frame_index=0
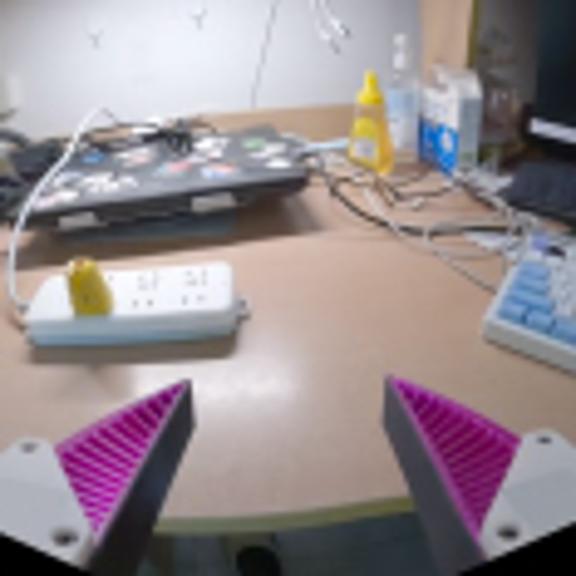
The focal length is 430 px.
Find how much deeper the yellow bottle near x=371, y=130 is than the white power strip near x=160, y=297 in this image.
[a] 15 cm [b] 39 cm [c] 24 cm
c
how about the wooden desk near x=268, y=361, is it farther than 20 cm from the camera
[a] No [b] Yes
b
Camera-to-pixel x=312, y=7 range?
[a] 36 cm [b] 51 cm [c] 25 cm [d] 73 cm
d
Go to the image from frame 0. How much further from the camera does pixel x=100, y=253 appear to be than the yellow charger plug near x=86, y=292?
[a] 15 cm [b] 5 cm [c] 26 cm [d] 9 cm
a
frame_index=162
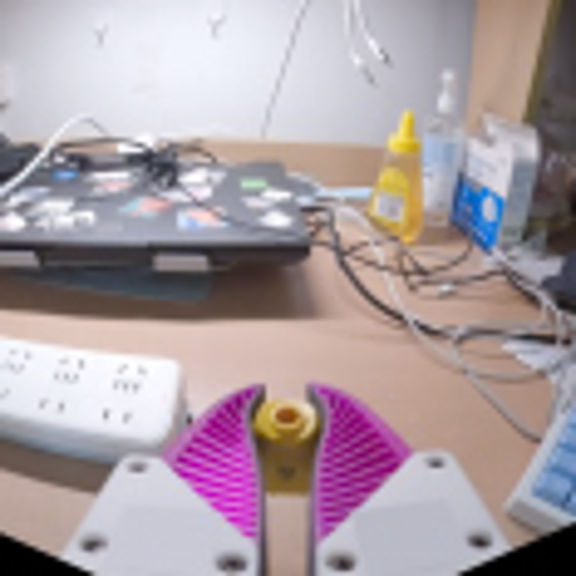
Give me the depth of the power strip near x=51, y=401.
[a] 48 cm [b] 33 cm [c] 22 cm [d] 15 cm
c
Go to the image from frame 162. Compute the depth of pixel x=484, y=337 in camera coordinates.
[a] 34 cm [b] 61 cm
a
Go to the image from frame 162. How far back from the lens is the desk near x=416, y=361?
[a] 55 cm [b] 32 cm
b
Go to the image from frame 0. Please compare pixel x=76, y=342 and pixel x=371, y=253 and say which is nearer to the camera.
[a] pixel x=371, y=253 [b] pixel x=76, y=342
b
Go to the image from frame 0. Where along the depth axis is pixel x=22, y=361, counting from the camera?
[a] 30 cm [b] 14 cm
a
